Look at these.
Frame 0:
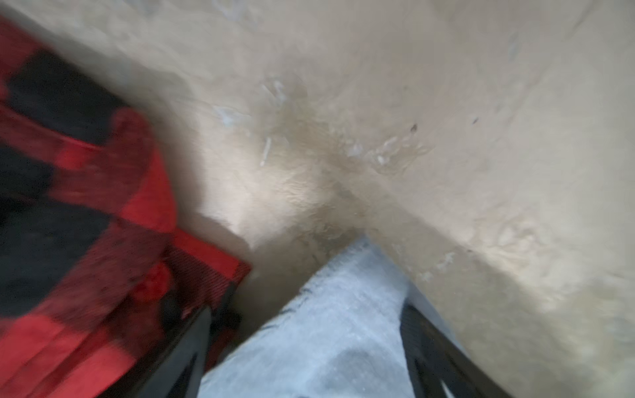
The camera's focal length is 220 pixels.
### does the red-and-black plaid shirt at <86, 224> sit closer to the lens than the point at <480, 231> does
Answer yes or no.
Yes.

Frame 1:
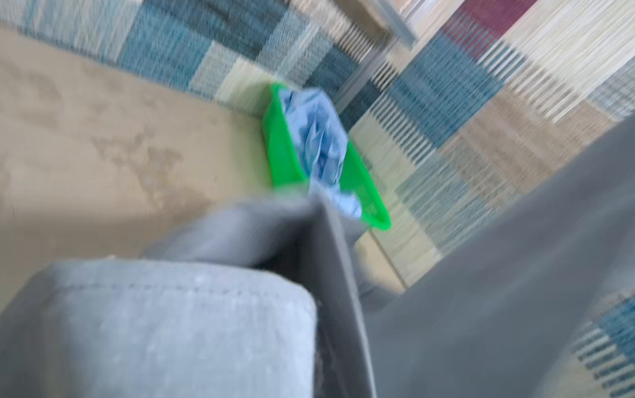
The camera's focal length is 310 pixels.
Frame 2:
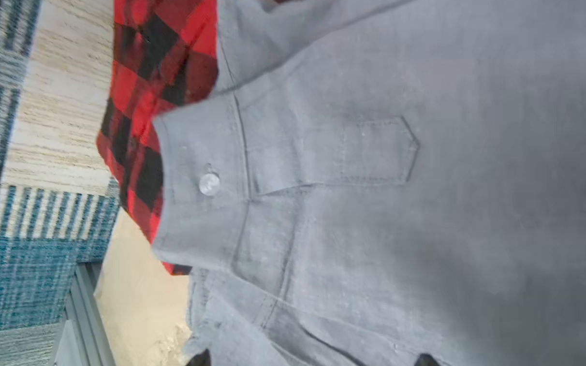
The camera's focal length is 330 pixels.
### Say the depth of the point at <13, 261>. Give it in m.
0.450 m.

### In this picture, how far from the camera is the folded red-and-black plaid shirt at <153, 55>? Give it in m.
0.263 m.

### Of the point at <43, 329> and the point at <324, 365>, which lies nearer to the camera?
The point at <324, 365>.

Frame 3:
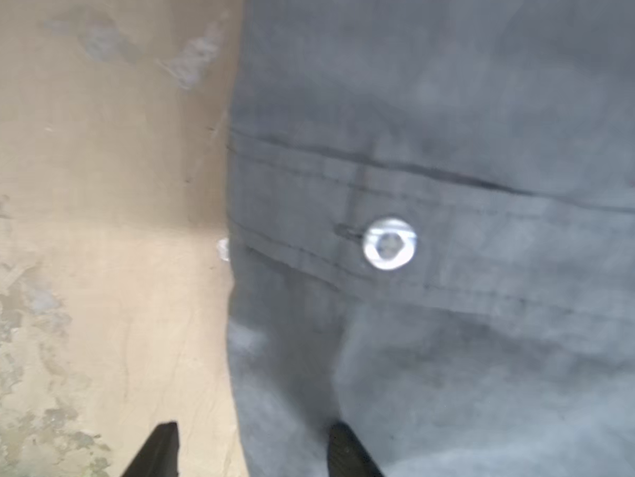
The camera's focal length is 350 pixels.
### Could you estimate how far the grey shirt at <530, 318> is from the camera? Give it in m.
0.103 m.

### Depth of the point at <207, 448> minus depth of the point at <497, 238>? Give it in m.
0.082 m.

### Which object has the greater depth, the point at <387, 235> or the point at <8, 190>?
The point at <8, 190>.

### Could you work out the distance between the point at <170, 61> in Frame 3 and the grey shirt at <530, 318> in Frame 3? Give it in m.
0.137 m.

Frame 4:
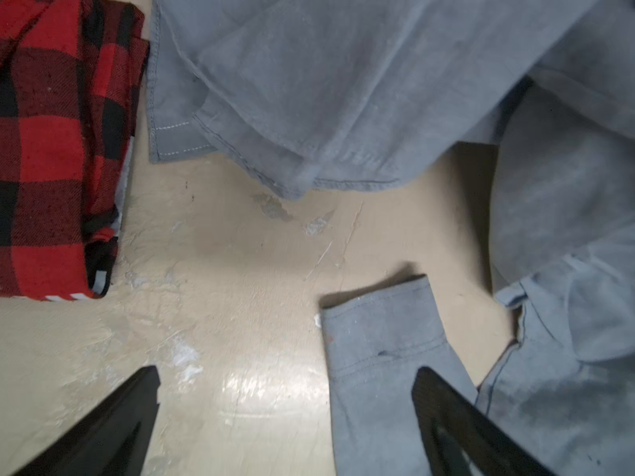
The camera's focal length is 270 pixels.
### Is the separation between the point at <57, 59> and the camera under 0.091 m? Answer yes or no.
No.

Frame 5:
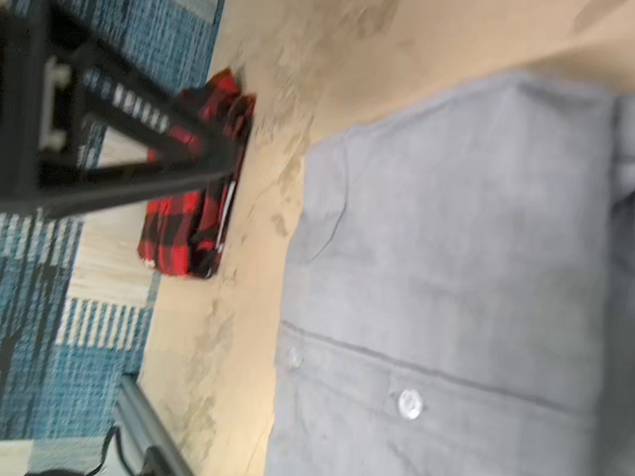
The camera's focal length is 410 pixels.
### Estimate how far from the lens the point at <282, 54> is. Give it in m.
0.462 m.

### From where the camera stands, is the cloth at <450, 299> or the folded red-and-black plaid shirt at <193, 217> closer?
The cloth.

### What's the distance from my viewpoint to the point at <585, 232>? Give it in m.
0.137 m.

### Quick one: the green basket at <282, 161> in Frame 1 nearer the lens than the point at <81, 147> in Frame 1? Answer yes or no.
No.

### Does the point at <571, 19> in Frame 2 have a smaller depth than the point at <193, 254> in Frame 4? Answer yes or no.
Yes.

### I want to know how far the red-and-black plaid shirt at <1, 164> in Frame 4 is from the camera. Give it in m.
0.138 m.

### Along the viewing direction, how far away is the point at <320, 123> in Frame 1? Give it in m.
0.685 m.

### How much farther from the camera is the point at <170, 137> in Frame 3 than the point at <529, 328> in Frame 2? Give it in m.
0.024 m.

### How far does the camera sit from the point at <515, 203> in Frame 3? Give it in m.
0.102 m.

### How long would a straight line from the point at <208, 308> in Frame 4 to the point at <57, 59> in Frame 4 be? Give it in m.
0.178 m.

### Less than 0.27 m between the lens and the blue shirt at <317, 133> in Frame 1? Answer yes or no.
No.

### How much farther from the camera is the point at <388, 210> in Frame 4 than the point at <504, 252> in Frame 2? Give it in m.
0.107 m.

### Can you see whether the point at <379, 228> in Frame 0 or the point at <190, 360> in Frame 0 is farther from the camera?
The point at <379, 228> in Frame 0.

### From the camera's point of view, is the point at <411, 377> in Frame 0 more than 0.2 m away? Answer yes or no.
No.

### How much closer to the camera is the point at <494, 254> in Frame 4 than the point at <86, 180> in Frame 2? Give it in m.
0.244 m.

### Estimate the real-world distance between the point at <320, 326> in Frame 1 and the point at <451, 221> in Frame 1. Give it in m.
0.705 m.

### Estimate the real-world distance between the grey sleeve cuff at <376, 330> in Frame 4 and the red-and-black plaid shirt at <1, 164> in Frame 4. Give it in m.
0.272 m.

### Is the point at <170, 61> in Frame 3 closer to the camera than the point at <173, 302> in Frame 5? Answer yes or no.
Yes.

